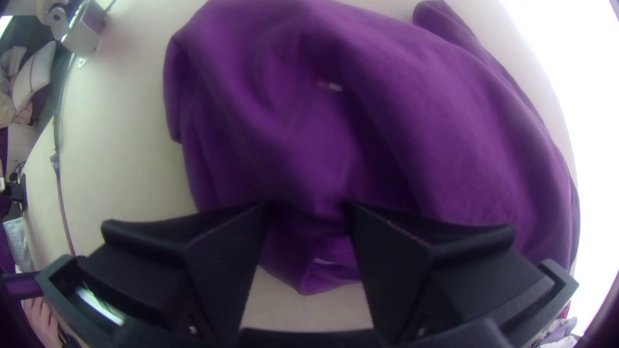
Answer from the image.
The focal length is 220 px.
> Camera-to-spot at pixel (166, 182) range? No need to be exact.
About 0.15 m.
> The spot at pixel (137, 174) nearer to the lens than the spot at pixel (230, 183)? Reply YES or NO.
NO.
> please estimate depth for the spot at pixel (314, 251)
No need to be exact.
About 0.10 m.
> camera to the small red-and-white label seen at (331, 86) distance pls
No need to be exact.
About 0.09 m.
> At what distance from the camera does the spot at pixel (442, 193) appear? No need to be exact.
About 0.09 m.
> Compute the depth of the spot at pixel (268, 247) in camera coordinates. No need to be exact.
About 0.11 m.
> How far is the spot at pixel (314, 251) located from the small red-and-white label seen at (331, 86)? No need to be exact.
About 0.08 m.
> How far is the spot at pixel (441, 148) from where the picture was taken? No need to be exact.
About 0.09 m.
